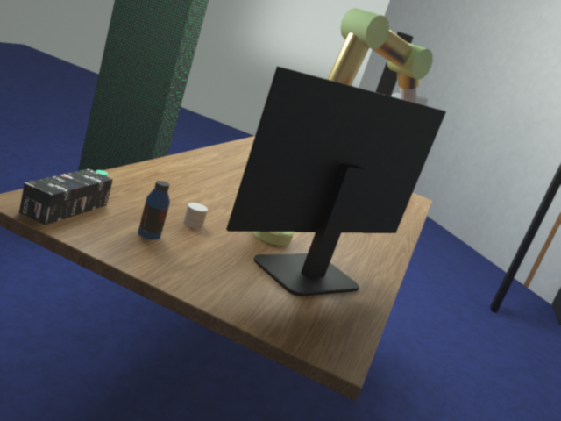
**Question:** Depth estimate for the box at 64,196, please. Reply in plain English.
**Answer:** Maybe 1.16 metres.

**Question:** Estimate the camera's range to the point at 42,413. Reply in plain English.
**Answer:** Approximately 1.60 metres.

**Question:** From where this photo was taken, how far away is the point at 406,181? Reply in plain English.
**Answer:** 1.38 metres or so.

